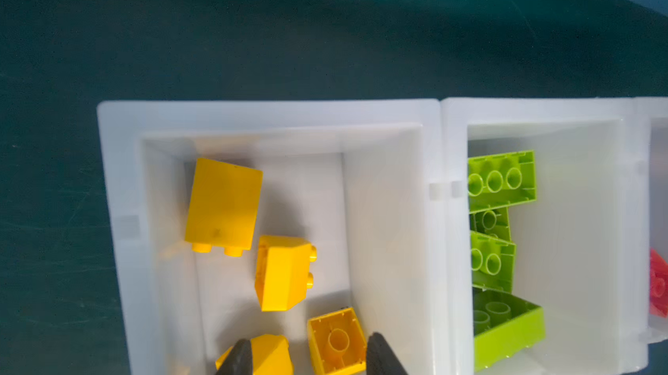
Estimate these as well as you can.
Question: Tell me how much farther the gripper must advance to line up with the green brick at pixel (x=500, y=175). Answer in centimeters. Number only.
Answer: 8.5

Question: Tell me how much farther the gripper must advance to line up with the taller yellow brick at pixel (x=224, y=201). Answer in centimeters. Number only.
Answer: 5.0

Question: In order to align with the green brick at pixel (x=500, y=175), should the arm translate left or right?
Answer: right

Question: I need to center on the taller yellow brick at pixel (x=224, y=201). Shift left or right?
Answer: left

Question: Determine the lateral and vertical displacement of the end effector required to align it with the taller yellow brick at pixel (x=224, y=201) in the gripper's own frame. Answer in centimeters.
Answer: 4.0 left and 2.2 up

